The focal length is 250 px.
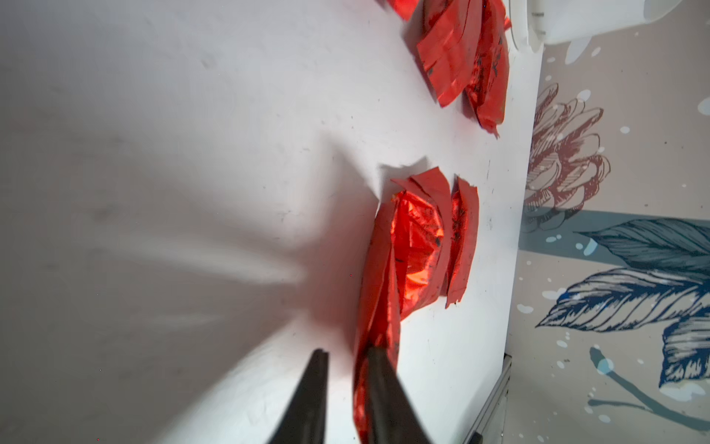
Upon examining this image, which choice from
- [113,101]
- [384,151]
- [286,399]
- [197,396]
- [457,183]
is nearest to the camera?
[113,101]

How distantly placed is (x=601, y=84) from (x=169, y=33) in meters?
0.626

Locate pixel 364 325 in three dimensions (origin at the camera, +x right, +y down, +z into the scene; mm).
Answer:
(5, 40, 97)

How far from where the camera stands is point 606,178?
1.404 ft

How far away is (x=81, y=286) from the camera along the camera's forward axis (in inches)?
2.39

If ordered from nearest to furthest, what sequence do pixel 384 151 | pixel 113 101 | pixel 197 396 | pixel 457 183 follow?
pixel 113 101 → pixel 197 396 → pixel 384 151 → pixel 457 183

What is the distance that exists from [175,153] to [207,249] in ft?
0.094

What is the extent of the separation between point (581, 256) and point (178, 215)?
2.001 feet

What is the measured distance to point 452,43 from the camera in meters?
0.141

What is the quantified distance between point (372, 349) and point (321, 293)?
0.036 metres

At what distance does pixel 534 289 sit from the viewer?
50.5cm

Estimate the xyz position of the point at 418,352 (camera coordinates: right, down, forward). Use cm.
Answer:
(5.5, 10.3, 20.3)

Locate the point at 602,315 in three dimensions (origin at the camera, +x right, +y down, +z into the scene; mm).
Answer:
(443, 161, 438)

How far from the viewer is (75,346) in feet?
0.201

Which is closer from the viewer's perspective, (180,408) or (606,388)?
(180,408)

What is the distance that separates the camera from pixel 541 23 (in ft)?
0.875

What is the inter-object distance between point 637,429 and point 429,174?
2.006 feet

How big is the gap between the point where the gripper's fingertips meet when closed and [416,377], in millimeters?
143

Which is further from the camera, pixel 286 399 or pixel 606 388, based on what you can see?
pixel 606 388

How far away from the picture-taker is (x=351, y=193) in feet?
0.409

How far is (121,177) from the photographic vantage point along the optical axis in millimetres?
63

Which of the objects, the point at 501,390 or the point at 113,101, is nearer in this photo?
the point at 113,101

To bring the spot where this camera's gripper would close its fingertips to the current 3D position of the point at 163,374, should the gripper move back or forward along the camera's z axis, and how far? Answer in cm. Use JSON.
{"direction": "back", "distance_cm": 2.0}

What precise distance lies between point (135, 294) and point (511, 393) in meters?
0.710

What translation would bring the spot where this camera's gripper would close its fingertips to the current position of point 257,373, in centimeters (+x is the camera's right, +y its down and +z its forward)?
(-3.8, 0.8, 0.4)

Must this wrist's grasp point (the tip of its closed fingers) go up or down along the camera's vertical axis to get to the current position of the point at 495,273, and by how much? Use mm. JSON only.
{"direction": "down", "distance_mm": 25}

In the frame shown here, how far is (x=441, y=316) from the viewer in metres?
0.231
